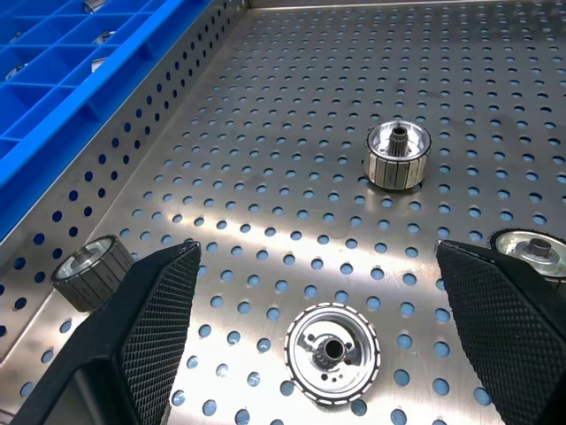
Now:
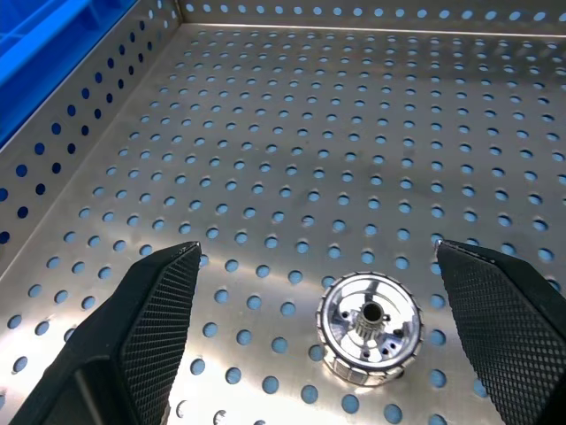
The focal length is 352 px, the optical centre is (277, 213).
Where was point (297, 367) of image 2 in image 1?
[345, 193]
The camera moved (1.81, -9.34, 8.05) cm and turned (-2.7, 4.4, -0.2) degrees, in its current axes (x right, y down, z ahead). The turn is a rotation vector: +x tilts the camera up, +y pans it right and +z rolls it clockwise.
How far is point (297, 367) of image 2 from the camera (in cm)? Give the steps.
In image 1: (345, 193)
Lens distortion: small
With the camera's turn undone = (345, 193) rotated by (2.7, -4.4, 0.2) degrees = (318, 177)
Parallax in y = 177 - 367 = -190 px
Pixels from centre = 177 - 213 = -36 px
Depth = (focal length × move down - pixels from centre × move ahead) / parallax = (352 × (-9.34) - (-36) × 8.05) / (-190) = (-3287.68 - (-289.8)) / (-190) = -2997.88 / (-190) = 15.8 cm
